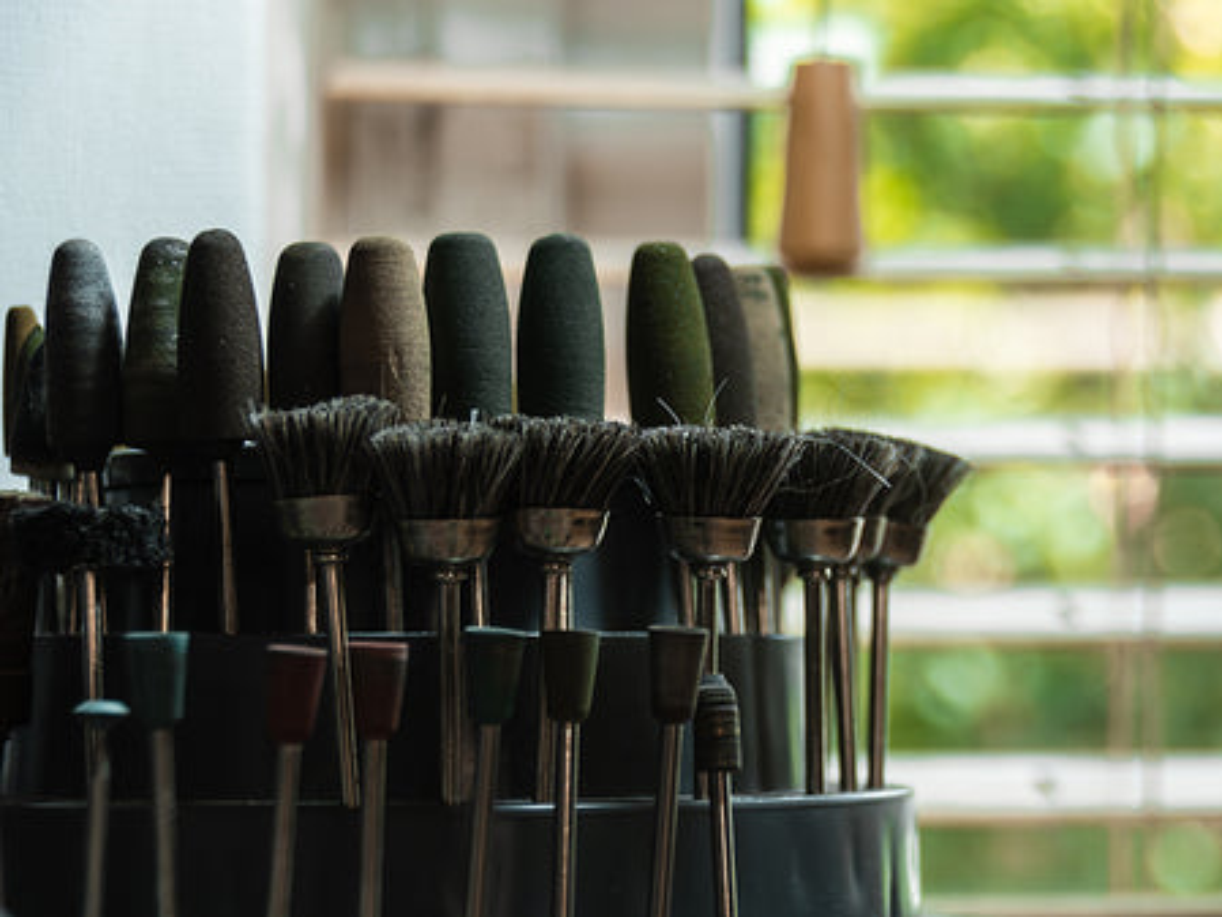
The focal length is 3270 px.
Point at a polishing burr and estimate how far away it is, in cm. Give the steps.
Pixel: (219, 376)
Endpoints: (216, 229), (227, 632)
Size in pixels = sqrt((227 - 216)^2 + (632 - 229)^2) = 403 px
Physical size ≈ 4.6 cm
Distance from the camera = focal length * physical size / size in pixels = 3270 * 4.6 / 403 = 37.3 cm
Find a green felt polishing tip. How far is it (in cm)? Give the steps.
Pixel: (668, 341)
Endpoints: (657, 243), (673, 423)
Size in pixels = sqrt((673 - 657)^2 + (423 - 243)^2) = 181 px
Physical size ≈ 2.2 cm
Distance from the camera = focal length * physical size / size in pixels = 3270 * 2.2 / 181 = 39.7 cm
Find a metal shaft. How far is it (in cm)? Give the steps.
Pixel: (341, 673)
Endpoints: (327, 553), (352, 806)
Size in pixels = sqrt((352 - 327)^2 + (806 - 553)^2) = 254 px
Physical size ≈ 2.9 cm
Distance from the camera = focal length * physical size / size in pixels = 3270 * 2.9 / 254 = 37.3 cm
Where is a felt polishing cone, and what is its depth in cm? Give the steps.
Pixel: (83, 357)
Endpoints: (80, 240), (85, 472)
Size in pixels = sqrt((85 - 80)^2 + (472 - 240)^2) = 232 px
Physical size ≈ 2.7 cm
Distance from the camera = focal length * physical size / size in pixels = 3270 * 2.7 / 232 = 38.1 cm
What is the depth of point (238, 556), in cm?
38.1
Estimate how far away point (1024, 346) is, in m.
0.699
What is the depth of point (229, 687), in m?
0.371
